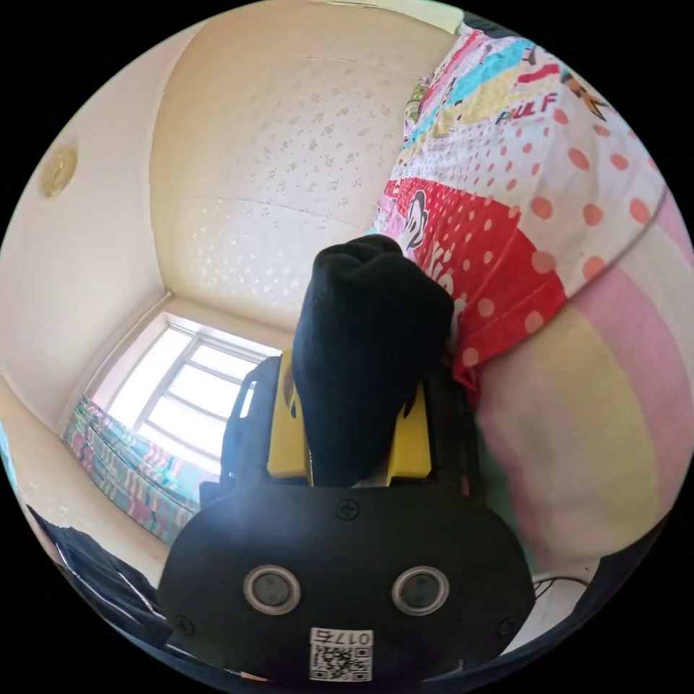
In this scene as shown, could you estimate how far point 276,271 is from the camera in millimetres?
1790

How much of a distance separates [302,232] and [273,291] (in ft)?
2.309

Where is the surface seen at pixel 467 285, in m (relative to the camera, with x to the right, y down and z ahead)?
(0.068, -0.035, 0.100)

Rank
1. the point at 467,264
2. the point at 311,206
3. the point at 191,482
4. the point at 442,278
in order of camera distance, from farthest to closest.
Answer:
the point at 311,206
the point at 191,482
the point at 442,278
the point at 467,264

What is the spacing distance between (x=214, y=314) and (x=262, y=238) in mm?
1191

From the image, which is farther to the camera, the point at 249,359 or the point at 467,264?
the point at 249,359

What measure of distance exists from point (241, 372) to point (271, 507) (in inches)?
90.20

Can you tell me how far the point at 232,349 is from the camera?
85.27 inches

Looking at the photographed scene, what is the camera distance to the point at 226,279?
1907mm

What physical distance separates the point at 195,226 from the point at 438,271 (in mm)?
2389

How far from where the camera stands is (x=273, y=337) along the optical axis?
218.9 cm

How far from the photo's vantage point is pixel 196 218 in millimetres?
1428

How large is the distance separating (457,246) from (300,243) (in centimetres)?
173.4

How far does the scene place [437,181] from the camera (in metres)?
0.214

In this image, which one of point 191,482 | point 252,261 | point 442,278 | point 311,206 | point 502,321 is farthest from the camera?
point 252,261

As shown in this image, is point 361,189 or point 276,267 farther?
point 276,267

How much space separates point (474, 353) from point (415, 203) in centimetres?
37.4

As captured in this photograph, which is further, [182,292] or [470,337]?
[182,292]

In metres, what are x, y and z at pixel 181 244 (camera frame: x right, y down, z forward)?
(-1.820, -1.142, 1.612)

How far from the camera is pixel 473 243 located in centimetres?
10.0

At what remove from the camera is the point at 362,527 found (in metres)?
0.039

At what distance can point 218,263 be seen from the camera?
1777mm

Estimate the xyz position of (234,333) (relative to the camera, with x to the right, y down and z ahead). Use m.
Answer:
(-1.273, -0.162, 2.088)
